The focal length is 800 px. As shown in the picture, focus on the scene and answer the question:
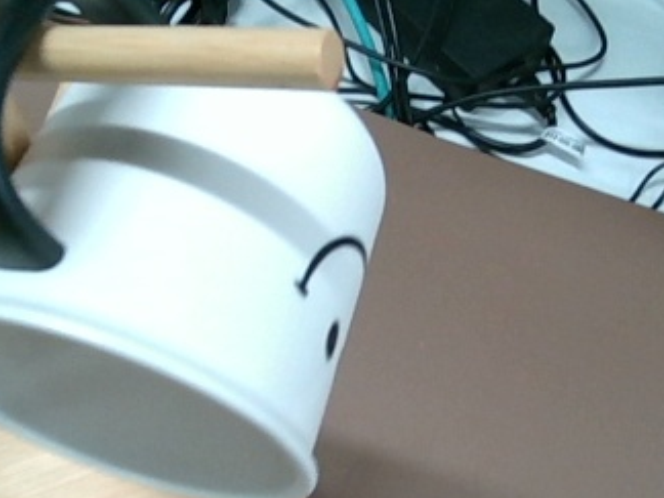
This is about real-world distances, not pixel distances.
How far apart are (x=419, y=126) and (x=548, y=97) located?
9.3cm

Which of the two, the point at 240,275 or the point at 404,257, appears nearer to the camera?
the point at 240,275

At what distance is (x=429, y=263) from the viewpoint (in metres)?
0.49

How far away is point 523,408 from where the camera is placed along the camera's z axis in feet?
1.48

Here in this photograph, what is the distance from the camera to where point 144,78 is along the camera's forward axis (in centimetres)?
14.1

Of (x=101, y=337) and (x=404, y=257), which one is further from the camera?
(x=404, y=257)

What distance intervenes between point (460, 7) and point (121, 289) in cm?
47.1

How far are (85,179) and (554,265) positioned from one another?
38.9cm

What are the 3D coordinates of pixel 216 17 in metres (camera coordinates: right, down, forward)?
(-0.079, -0.158, 0.559)

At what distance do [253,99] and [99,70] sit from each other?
0.04 m

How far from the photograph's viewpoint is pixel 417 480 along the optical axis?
426mm

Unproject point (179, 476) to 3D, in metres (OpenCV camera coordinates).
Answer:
(-0.039, 0.059, 0.202)

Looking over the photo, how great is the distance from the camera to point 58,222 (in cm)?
15.6

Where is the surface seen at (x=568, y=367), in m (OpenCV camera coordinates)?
(0.141, 0.071, 0.466)

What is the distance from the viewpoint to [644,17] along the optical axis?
2.049ft

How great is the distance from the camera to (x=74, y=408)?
0.20 metres

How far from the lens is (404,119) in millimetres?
552

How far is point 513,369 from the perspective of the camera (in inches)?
18.21

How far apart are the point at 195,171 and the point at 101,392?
63 mm

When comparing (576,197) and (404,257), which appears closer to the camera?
(404,257)

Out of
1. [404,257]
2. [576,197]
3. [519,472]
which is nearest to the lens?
[519,472]

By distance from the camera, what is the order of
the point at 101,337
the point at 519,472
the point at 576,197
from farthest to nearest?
the point at 576,197 → the point at 519,472 → the point at 101,337

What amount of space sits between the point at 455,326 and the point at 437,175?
108mm
